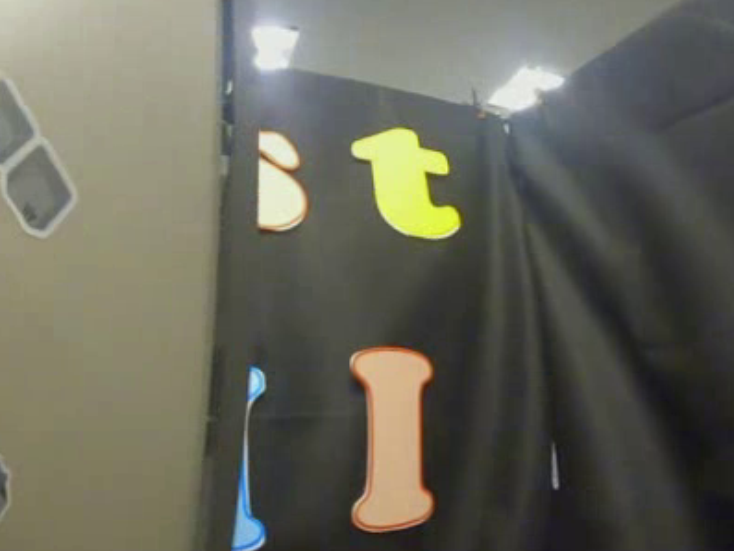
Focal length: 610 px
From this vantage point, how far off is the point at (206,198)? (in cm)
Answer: 30.4 centimeters
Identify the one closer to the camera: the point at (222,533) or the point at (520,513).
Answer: the point at (222,533)
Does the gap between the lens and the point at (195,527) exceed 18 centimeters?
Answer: yep
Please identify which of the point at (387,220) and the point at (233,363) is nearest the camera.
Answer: the point at (233,363)
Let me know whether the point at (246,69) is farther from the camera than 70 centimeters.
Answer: nope
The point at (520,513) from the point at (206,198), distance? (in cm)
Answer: 86.6 centimeters
